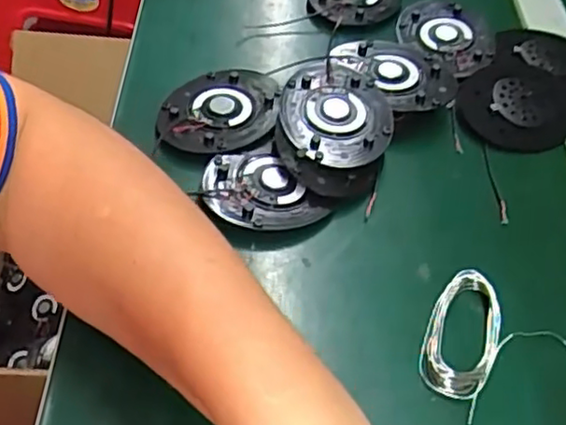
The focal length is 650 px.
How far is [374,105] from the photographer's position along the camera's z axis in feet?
1.334

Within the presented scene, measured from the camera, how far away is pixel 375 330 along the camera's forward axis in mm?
340

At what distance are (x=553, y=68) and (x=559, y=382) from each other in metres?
0.235

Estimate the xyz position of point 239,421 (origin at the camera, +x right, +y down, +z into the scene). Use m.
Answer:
(-0.013, 0.064, 0.204)

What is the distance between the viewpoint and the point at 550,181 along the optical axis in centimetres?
41.4

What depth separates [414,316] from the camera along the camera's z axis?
0.343m

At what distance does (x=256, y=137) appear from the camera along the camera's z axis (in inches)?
15.49

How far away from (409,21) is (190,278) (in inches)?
12.89

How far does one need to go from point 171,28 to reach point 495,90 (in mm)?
227

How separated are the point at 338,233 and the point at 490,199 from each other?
0.322 ft

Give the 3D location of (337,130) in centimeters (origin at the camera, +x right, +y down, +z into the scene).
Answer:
(3.3, -4.9, 38.9)

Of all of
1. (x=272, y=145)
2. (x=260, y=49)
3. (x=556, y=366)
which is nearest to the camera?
(x=556, y=366)

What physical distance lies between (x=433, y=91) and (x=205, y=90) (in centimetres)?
14.6

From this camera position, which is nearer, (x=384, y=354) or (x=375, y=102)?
(x=384, y=354)

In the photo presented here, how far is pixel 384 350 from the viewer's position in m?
0.334

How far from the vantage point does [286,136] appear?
1.272ft

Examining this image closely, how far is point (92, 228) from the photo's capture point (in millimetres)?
244

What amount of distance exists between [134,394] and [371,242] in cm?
15.1

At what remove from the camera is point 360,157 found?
14.92 inches

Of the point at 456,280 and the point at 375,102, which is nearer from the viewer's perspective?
the point at 456,280

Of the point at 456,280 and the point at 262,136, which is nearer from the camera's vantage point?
the point at 456,280

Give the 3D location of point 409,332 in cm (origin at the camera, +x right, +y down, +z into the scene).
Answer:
(6.4, 6.1, 33.8)

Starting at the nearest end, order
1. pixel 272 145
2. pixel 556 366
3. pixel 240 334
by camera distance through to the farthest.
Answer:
pixel 240 334
pixel 556 366
pixel 272 145
